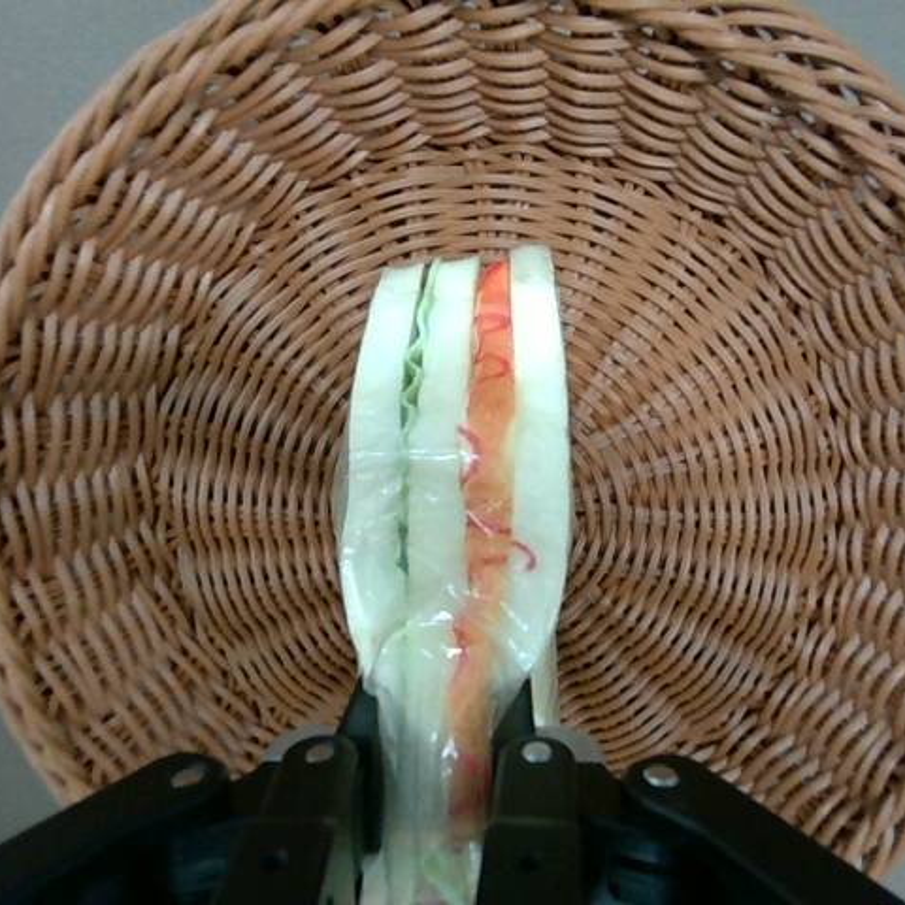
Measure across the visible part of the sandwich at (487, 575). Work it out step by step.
Actual span ≈ 4.6 cm
Endpoints: (342, 575), (566, 575)
Span in the image = 566 - 342 = 224 px
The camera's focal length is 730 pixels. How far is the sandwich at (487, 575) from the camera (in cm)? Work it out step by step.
Distance from the camera = focal length * actual span / span in the image = 730 * 4.6 / 224 = 15.0 cm
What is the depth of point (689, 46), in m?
0.172
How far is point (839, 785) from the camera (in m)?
0.214
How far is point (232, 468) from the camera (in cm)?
23.3
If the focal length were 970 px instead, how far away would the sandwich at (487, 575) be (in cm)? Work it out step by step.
Distance from the camera = focal length * actual span / span in the image = 970 * 4.6 / 224 = 19.9 cm
